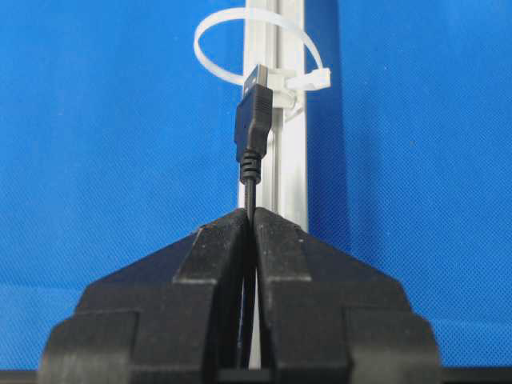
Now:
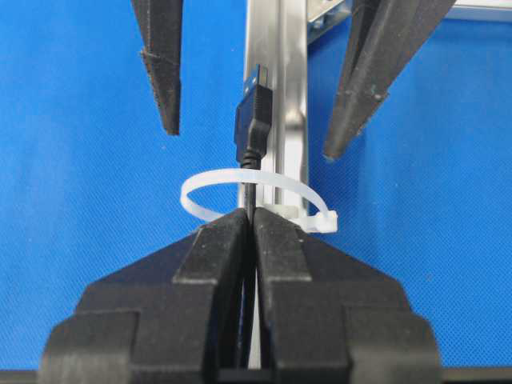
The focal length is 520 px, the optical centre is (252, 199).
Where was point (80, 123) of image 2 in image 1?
[101, 20]
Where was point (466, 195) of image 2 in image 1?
[446, 75]
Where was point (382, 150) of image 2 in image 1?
[372, 40]
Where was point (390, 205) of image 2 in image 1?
[378, 84]
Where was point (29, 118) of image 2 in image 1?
[55, 16]
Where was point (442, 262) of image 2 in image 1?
[424, 129]
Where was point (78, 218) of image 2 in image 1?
[102, 97]
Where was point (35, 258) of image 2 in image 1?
[65, 129]
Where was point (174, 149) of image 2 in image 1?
[186, 40]
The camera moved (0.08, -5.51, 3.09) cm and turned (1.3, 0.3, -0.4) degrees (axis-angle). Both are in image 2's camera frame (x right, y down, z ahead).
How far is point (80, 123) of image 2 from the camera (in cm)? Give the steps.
In image 1: (101, 20)
Lens distortion: small
Corrected for the turn = (101, 20) rotated by (-1.3, -0.3, 0.4) degrees = (100, 32)
Shift in y = 32 - 123 = -91 px
Pixels from centre = 32 - 199 = -167 px
Depth = (focal length × move down - pixels from centre × move ahead) / shift = (520 × (-5.51) - (-167) × 3.09) / (-91) = (-2865.2 - (-516.03)) / (-91) = -2349.17 / (-91) = 25.8 cm
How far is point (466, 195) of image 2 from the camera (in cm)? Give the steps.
In image 1: (446, 75)
Lens distortion: small
Corrected for the turn = (446, 75) rotated by (-1.3, -0.3, 0.4) degrees = (443, 89)
Shift in y = 89 - 195 = -106 px
Pixels from centre = 89 - 199 = -110 px
Depth = (focal length × move down - pixels from centre × move ahead) / shift = (520 × (-5.51) - (-110) × 3.09) / (-106) = (-2865.2 - (-339.9)) / (-106) = -2525.3 / (-106) = 23.8 cm
